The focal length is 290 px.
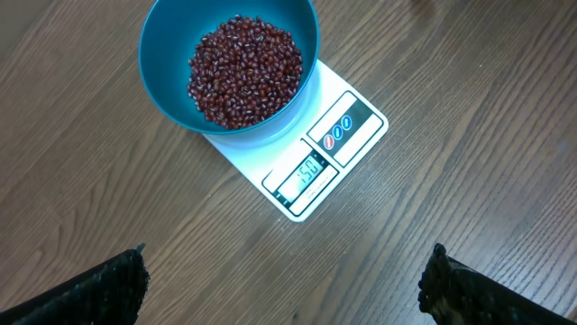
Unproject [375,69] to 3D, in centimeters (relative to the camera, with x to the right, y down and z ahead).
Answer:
(10.1, -11.1, 34.4)

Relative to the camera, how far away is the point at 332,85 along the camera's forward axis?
1.069 ft

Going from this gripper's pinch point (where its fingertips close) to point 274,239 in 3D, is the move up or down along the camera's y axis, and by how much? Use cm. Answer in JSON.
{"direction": "down", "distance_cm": 5.2}

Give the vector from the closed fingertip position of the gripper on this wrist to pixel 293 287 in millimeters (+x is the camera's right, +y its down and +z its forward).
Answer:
(5, 102, 225)

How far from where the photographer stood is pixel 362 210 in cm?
32.3

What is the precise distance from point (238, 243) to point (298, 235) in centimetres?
7.0

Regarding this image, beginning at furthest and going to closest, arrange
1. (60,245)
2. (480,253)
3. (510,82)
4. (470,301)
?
1. (60,245)
2. (510,82)
3. (480,253)
4. (470,301)

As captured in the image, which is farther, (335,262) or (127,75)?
(127,75)

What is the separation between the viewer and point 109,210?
0.363m

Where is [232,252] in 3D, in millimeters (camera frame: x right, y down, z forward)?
(-66, 102, 335)

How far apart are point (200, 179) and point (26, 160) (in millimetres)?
251

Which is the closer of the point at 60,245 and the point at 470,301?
the point at 470,301

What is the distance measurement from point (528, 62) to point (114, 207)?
515 mm

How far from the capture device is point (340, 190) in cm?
32.9

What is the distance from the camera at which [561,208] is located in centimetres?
29.7

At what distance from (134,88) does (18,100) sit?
17.7cm

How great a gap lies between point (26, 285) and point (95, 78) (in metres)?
0.277

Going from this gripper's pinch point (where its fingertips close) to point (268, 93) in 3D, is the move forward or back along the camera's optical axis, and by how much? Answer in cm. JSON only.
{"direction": "forward", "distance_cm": 20.5}

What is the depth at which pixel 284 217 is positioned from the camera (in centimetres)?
33.3

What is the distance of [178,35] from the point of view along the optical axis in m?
0.308

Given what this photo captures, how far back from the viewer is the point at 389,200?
0.321 metres

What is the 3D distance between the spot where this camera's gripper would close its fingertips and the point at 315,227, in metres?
0.237

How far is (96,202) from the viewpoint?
367 millimetres

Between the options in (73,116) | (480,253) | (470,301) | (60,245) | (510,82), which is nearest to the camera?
(470,301)

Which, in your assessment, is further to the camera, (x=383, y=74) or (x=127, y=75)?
(x=127, y=75)

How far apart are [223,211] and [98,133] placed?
0.661 ft

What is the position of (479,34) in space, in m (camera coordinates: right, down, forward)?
(0.218, -0.148, 0.334)
